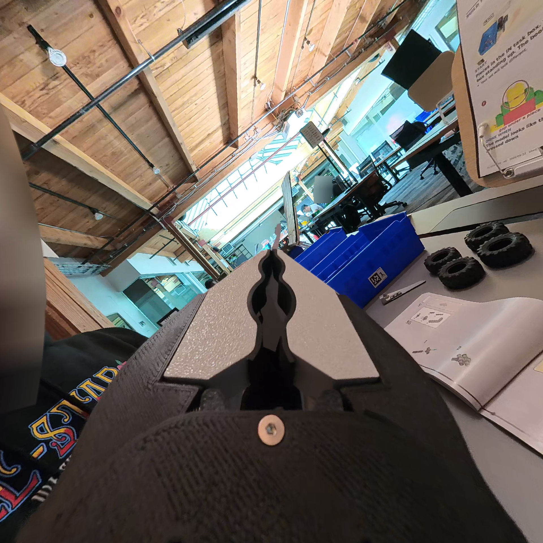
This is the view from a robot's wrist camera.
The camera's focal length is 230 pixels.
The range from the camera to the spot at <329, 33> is 445 cm.
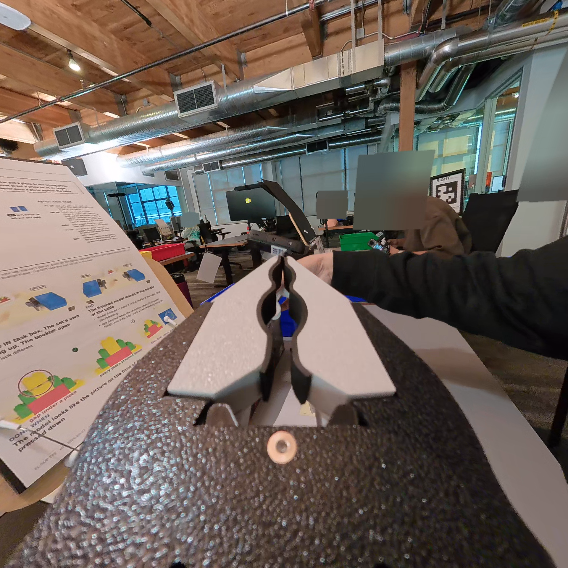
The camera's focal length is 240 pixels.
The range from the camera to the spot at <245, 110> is 367 cm.
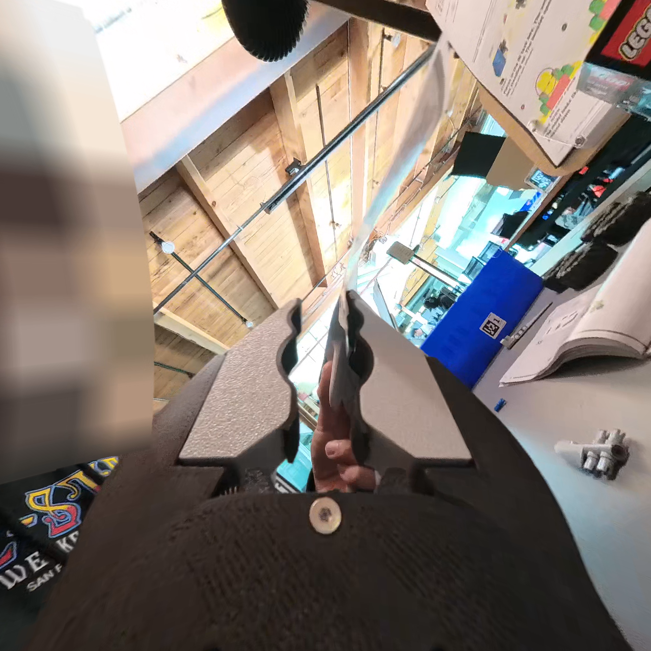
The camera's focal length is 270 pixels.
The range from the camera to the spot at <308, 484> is 29 cm.
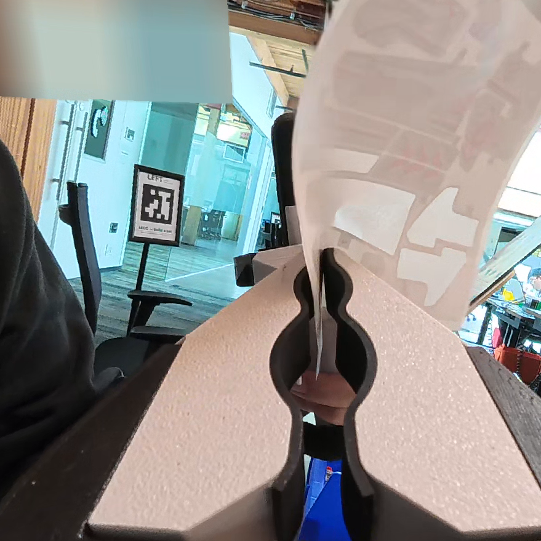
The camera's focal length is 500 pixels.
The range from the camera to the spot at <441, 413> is 8 cm.
